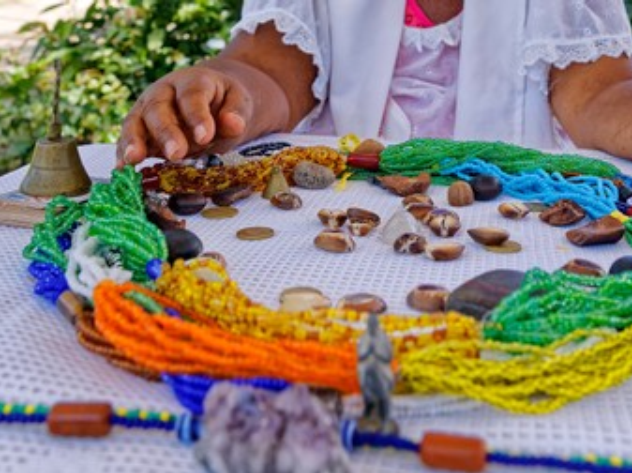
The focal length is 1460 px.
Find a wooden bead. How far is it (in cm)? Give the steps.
Pixel: (452, 453)
Edges: (421, 447), (486, 458)
Apparent span = sqrt((486 - 421)**2 + (458 - 447)**2) = 66 px
Physical span ~ 3.2 cm
Depth = focal length * physical span / apparent span = 1460 * 3.2 / 66 = 70.8 cm
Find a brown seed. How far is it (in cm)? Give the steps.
Pixel: (597, 231)
Edges: (567, 237), (623, 228)
Apparent span = sqrt((623 - 567)**2 + (237 - 228)**2) = 57 px
Physical span ~ 3.9 cm
Depth = focal length * physical span / apparent span = 1460 * 3.9 / 57 = 99.9 cm
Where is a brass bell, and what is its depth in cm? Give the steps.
Pixel: (57, 162)
Edges: (53, 196), (57, 62)
Apparent span = sqrt((57 - 53)**2 + (196 - 62)**2) = 134 px
Physical span ~ 9.4 cm
Depth = focal length * physical span / apparent span = 1460 * 9.4 / 134 = 102.4 cm
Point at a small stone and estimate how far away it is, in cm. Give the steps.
Pixel: (270, 440)
Edges: (201, 423), (349, 460)
Apparent span = sqrt((349 - 201)**2 + (460 - 423)**2) = 153 px
Physical span ~ 7.3 cm
Depth = focal length * physical span / apparent span = 1460 * 7.3 / 153 = 69.7 cm
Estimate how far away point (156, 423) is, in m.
0.739
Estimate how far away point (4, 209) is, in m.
1.022
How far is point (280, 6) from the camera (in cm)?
142.2
